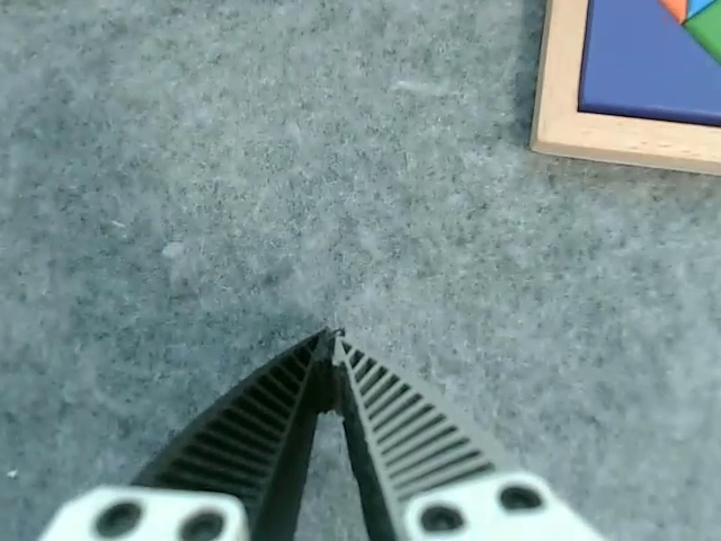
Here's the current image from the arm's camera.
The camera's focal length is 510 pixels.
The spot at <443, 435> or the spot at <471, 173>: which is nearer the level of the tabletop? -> spot at <471, 173>
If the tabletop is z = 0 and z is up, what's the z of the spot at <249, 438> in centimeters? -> 4.7
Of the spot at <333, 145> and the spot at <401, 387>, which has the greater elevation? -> spot at <401, 387>
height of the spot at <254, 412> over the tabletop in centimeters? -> 3.9
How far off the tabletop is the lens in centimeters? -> 14.2
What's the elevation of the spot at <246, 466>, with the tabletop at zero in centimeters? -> 5.2
